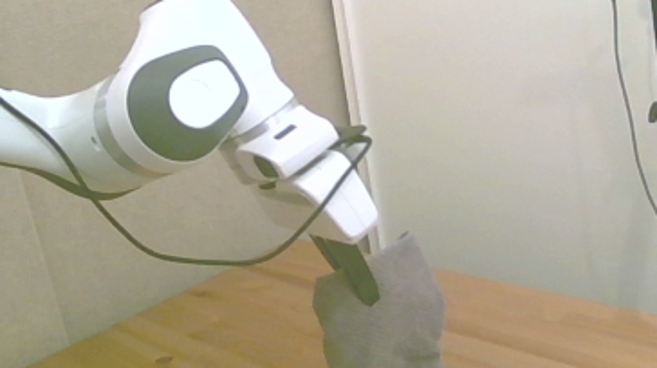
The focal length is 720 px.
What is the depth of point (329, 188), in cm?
61.0
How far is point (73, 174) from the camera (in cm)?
60.6
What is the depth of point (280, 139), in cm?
62.2
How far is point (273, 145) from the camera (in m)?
0.619
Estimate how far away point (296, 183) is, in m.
0.611
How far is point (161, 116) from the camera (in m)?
0.541
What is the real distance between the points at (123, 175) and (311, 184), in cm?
15.4
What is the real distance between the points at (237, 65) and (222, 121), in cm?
6.7
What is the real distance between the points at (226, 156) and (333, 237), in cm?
12.8
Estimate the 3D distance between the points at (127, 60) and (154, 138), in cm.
7.7
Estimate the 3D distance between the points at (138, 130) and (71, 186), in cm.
12.9
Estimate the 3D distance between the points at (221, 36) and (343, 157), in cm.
14.7
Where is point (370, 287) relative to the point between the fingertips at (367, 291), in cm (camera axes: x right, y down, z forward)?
0.4, -0.5, -0.7
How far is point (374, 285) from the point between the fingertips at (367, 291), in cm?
1.1
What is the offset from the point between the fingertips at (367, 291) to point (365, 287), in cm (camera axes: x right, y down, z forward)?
-0.1, -0.6, -1.1
